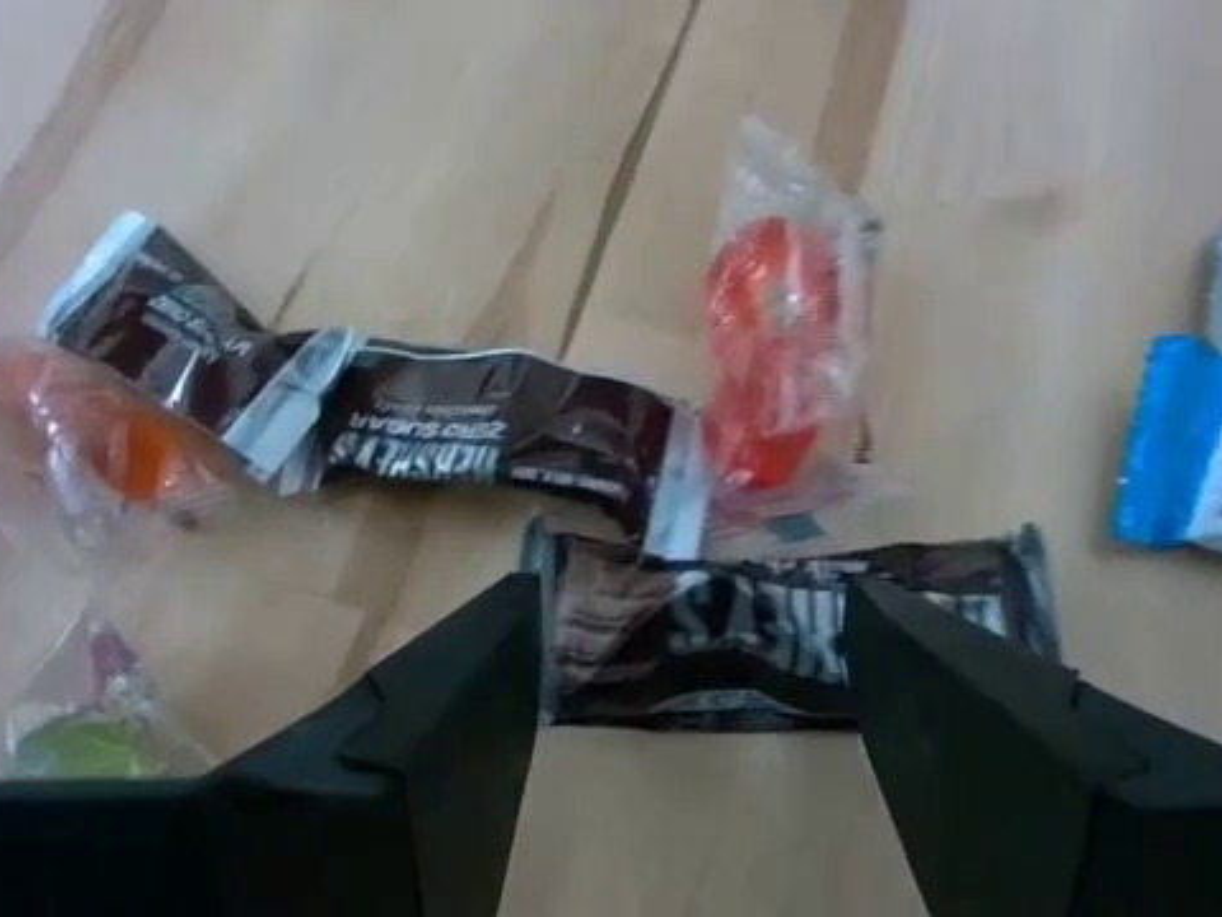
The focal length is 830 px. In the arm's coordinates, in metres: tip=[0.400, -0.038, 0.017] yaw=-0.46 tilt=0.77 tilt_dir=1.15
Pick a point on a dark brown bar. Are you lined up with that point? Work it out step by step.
Dark brown bar: at (780, 625)
Going straight down, the gripper lands at: (694, 626)
Offset right in the image ≈ 0.013 m
Offset up in the image ≈ 0.001 m
Image right, in the arm's axes = (cos(yaw), sin(yaw)) = (cos(-0.46), sin(-0.46)) = (0.896, -0.444)
Image up, in the arm's axes = (-sin(yaw), cos(yaw)) = (0.444, 0.896)
Move = offset right × image right + offset up × image up = 0.013 × (0.896, -0.444) + 0.001 × (0.444, 0.896) = (0.012, -0.005) m
New position = tip + move = (0.400, -0.038) + (0.012, -0.005) = (0.412, -0.043) m
Length of the move = √(0.012² + (-0.005)²) = 0.013 m
Lined up (within 0.02 m)? 0.013 < 0.02, so yes
